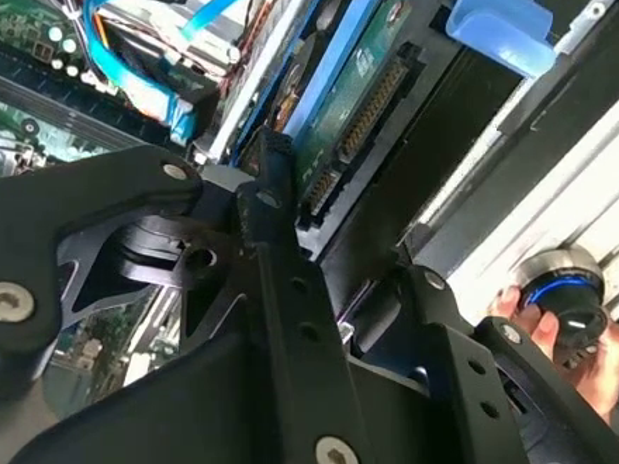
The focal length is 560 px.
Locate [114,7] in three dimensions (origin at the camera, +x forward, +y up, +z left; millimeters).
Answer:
(276, 114, 99)

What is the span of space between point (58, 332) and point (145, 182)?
0.130 ft

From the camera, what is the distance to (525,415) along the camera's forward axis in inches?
4.22

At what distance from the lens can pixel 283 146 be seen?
146 mm

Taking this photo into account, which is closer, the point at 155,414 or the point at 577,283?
the point at 155,414

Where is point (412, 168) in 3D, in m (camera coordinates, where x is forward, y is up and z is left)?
(0.124, 0.014, -0.023)

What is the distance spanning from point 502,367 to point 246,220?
0.192ft

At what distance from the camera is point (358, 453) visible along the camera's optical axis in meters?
0.067

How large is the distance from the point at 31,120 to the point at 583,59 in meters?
0.317

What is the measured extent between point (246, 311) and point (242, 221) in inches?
0.93

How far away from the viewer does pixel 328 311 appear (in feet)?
0.292

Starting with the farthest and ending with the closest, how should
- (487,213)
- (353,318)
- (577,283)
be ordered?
(577,283), (487,213), (353,318)

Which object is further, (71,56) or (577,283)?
(577,283)

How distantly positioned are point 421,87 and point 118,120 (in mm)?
253

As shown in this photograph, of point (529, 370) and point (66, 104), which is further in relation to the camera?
point (66, 104)

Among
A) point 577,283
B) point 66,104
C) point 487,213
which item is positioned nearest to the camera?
point 487,213

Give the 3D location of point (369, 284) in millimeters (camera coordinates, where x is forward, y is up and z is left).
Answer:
(135, -13, -14)

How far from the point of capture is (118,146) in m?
0.347

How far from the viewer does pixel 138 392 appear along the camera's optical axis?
68 millimetres

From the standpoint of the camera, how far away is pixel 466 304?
47.9cm

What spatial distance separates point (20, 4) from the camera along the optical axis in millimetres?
306

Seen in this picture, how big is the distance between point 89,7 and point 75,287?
0.424 feet

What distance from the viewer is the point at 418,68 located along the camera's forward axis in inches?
4.50
